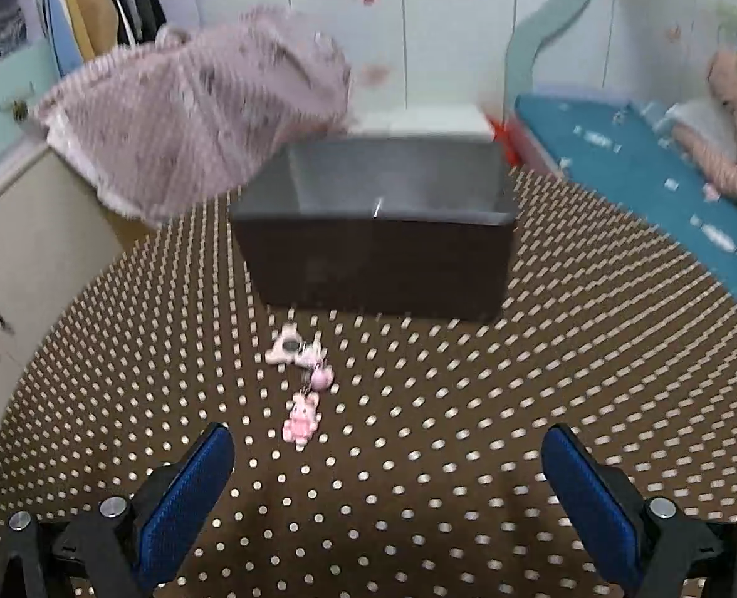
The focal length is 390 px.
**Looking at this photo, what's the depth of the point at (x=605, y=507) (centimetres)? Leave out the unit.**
6.4

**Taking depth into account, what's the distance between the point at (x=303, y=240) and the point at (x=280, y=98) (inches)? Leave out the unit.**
33.7

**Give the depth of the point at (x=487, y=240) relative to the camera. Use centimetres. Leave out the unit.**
16.4

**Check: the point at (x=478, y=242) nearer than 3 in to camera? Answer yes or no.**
no

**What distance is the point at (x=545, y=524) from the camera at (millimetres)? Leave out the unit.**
126

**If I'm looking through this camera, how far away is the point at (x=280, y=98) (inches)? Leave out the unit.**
34.2

